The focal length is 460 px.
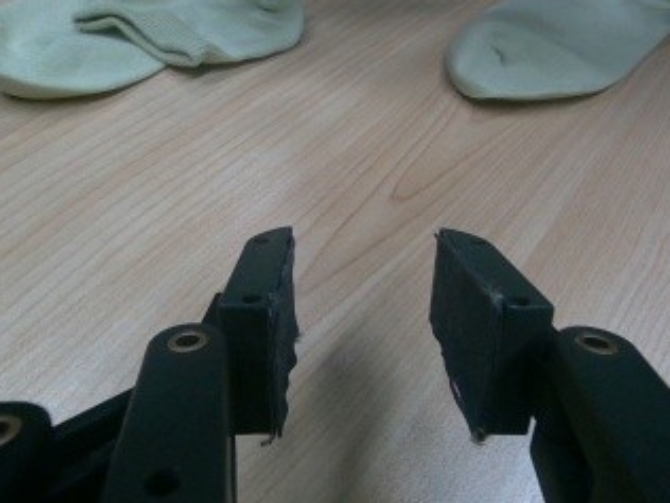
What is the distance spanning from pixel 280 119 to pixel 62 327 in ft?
0.350

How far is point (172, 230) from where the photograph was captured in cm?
14.6

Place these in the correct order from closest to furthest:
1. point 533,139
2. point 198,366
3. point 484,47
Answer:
point 198,366 < point 533,139 < point 484,47

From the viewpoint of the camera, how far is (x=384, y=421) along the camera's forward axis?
0.382 feet

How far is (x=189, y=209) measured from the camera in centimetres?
15.1

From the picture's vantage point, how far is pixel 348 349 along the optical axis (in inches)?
5.01

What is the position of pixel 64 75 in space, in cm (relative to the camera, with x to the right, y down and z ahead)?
(-10.4, -6.7, 17.2)

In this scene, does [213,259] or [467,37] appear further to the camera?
[467,37]

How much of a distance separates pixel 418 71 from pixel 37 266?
0.170 meters

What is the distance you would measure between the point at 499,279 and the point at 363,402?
56 millimetres

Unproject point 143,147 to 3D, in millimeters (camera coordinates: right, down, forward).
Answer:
(-70, -38, 166)

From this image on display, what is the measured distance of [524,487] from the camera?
110mm

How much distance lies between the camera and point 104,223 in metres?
0.145

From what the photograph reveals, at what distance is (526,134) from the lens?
18.8 centimetres

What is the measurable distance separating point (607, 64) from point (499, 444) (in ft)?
0.631

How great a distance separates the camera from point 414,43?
221mm

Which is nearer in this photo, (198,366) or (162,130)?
(198,366)
